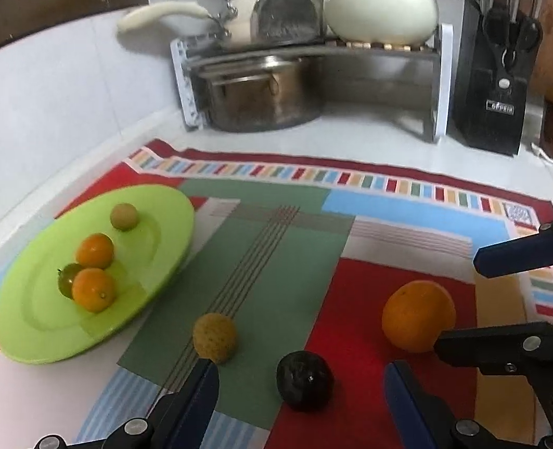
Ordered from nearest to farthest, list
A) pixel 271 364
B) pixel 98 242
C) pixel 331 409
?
pixel 331 409
pixel 271 364
pixel 98 242

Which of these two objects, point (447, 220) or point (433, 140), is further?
point (433, 140)

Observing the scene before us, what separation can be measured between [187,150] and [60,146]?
0.180m

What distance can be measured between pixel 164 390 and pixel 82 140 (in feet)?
1.154

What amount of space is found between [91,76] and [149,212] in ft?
0.777

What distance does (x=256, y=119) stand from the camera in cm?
45.6

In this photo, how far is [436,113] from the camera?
0.361 m

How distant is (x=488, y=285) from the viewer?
185 mm

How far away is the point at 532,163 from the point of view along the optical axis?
34.6 centimetres

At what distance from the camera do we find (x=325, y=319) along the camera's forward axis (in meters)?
0.184

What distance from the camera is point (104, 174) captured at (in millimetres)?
383

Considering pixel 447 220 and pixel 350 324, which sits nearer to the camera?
pixel 350 324

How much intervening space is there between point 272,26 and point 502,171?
0.354 meters

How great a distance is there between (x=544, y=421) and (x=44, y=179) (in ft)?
1.661

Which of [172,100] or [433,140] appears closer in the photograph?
[433,140]

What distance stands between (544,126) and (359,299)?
0.447 metres

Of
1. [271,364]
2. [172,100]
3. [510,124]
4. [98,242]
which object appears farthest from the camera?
[172,100]

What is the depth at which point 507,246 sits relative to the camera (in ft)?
0.448

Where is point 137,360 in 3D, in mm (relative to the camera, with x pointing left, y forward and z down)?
(89, 174, 81)

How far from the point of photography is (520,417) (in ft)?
0.353

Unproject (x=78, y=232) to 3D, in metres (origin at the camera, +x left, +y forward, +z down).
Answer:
(0.213, 0.297, -0.001)

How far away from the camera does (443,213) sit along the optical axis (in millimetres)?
259

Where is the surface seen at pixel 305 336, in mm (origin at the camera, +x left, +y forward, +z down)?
(-17, 175, 64)
